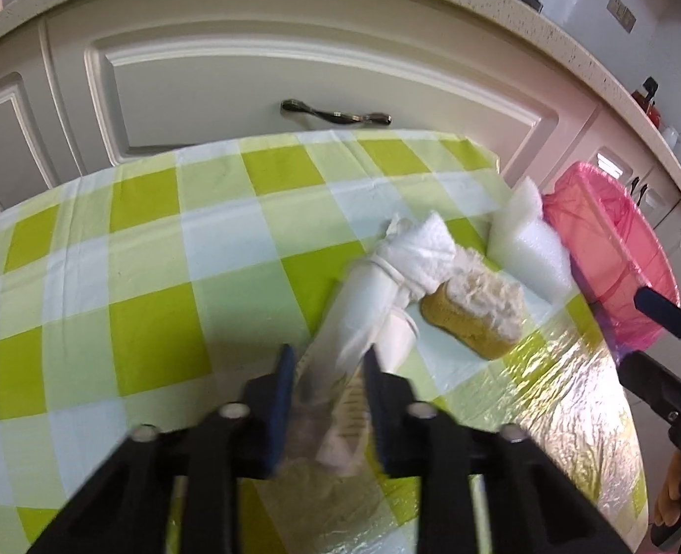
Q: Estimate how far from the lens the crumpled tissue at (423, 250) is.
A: 15.0 cm
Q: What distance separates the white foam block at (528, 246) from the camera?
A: 20.3 cm
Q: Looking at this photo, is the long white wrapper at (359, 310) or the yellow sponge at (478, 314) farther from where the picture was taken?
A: the yellow sponge
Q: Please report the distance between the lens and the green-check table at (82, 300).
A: 13.9 cm
